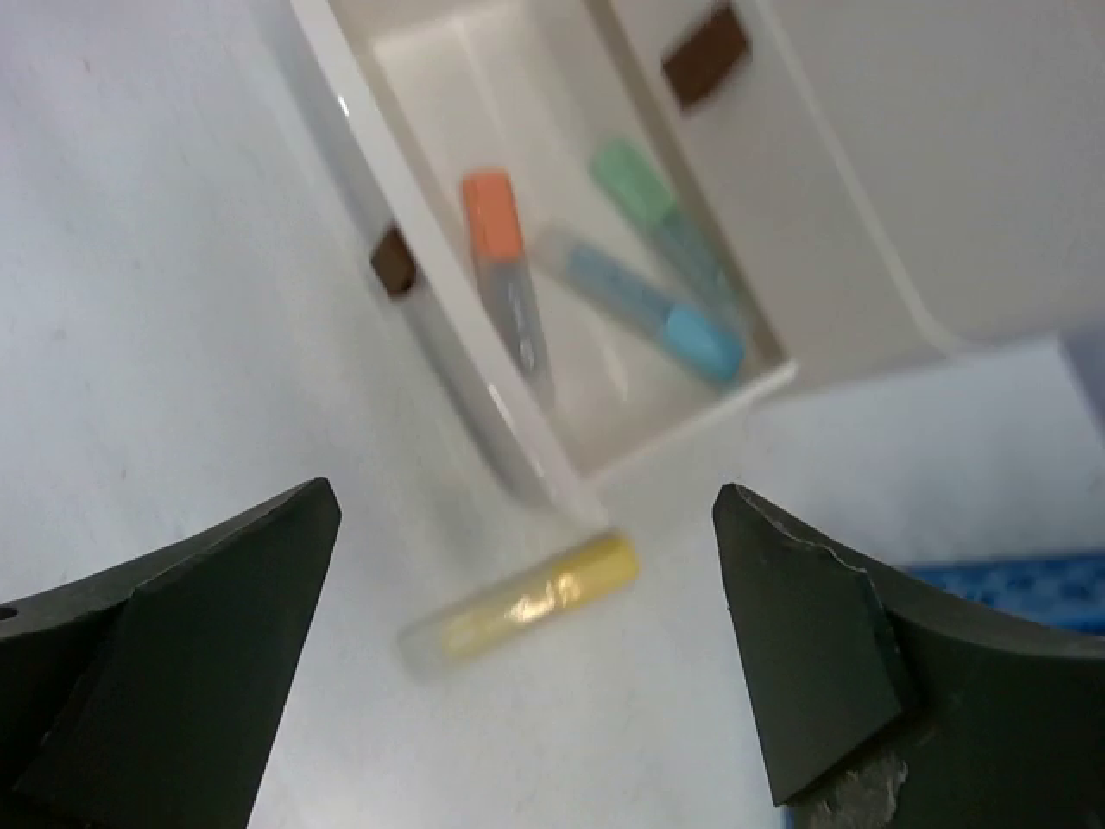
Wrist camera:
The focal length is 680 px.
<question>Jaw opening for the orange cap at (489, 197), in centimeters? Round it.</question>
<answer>2</answer>
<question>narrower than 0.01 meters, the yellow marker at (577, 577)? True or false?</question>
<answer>False.</answer>
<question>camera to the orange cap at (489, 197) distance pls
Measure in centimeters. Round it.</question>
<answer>31</answer>
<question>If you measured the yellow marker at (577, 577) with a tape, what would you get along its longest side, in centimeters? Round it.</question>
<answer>12</answer>
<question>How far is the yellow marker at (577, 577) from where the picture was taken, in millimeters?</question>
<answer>319</answer>
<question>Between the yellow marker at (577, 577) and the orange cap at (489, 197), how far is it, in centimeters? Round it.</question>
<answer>18</answer>
